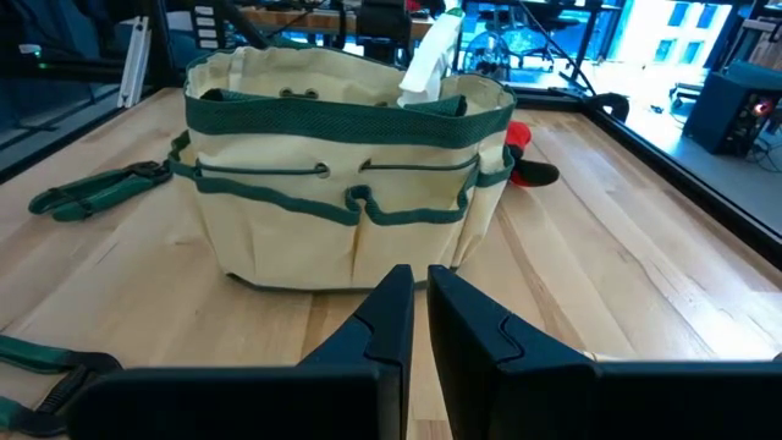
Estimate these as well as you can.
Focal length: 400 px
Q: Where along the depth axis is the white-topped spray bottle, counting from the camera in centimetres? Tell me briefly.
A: Depth: 22.6cm.
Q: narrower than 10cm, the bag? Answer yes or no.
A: No
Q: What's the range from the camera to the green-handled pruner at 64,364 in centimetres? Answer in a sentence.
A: It's about 21.5cm away.
